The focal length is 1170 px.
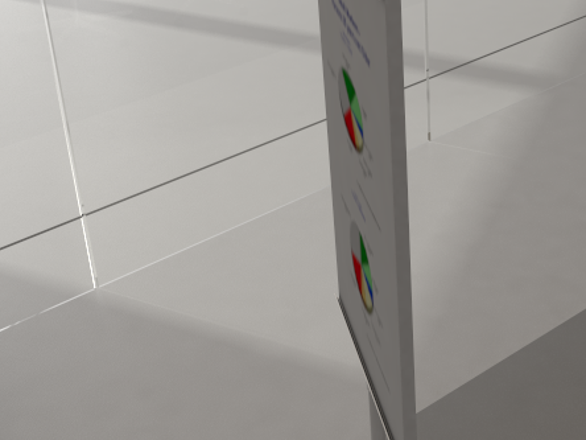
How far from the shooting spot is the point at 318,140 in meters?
5.47

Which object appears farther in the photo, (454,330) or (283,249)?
(283,249)

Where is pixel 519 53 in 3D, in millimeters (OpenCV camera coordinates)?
(1197, -882, 6094)

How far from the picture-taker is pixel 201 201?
519 cm

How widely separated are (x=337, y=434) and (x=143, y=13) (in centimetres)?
180

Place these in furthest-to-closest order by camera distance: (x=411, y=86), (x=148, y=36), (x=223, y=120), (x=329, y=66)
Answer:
(x=411, y=86) > (x=223, y=120) > (x=148, y=36) > (x=329, y=66)

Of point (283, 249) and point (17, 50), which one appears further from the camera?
point (283, 249)

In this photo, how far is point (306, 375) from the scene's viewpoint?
4407 mm

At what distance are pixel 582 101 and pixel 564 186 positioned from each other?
954 mm

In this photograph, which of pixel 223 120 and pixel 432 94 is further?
pixel 432 94

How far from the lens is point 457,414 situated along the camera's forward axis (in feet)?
13.6

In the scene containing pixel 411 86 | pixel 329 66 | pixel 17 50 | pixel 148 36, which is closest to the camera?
pixel 329 66

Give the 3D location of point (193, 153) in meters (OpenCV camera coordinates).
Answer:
(-0.42, -0.28, 5.06)

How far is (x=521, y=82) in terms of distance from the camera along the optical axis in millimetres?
6199

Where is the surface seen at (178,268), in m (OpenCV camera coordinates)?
(-0.48, 0.21, 5.11)

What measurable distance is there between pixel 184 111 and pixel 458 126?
5.56ft

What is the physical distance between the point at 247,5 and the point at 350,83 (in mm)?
2653

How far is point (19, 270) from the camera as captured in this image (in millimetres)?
4773

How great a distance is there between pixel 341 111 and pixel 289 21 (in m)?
2.64

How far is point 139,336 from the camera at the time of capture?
4.72 m

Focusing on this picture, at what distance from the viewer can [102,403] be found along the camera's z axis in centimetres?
439

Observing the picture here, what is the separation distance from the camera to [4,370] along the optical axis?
15.1ft

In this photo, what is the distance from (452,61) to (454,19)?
0.22 m
